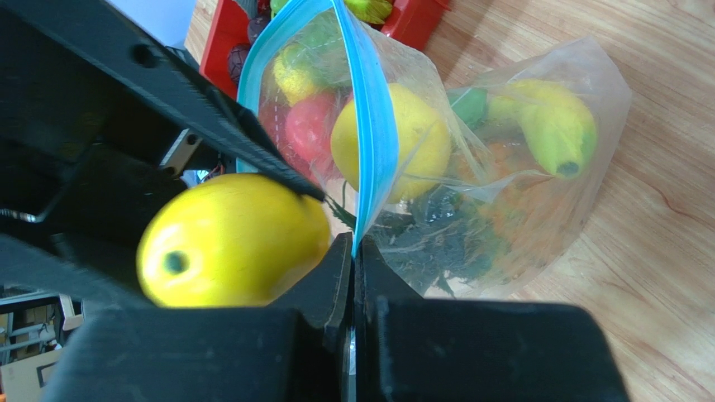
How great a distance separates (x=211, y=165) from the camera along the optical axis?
60.6 cm

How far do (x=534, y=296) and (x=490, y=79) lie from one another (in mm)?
192

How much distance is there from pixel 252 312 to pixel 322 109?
162 millimetres

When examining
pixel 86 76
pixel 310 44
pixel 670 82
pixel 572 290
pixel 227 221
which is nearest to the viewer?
pixel 227 221

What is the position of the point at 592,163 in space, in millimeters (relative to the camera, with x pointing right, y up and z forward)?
(179, 27, 266)

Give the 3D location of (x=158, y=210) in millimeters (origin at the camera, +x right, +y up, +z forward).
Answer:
(-92, -5, 169)

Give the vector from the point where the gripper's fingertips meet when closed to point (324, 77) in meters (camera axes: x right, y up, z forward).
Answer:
(-0.014, 0.080, 0.035)

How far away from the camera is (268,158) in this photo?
0.133 meters

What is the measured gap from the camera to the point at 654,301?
25.5 cm

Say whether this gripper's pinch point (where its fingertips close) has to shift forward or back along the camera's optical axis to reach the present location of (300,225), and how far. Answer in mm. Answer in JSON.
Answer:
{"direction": "back", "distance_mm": 21}

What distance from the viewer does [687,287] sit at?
9.58 inches

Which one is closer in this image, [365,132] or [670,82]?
[365,132]

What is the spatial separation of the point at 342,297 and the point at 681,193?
0.912 ft

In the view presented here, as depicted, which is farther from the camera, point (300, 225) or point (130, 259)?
point (130, 259)

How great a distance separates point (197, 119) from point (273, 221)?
4.8 cm

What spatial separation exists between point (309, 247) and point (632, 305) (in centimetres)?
26.7

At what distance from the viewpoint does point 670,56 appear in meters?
0.244

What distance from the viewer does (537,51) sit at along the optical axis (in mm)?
297

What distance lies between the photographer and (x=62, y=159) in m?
0.142

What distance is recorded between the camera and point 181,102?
12.9 centimetres

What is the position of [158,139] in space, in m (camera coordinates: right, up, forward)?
(-0.092, 0.028, 0.170)

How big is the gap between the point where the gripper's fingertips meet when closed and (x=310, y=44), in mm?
101

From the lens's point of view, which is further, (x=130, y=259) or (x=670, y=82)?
(x=670, y=82)

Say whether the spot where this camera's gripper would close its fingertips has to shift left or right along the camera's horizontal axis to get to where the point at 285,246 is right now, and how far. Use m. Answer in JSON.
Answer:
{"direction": "left", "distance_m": 0.022}

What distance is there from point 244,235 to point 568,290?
281mm

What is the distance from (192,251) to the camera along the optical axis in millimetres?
111

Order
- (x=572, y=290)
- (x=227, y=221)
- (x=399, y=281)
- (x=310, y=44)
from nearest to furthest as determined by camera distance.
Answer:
1. (x=399, y=281)
2. (x=227, y=221)
3. (x=310, y=44)
4. (x=572, y=290)
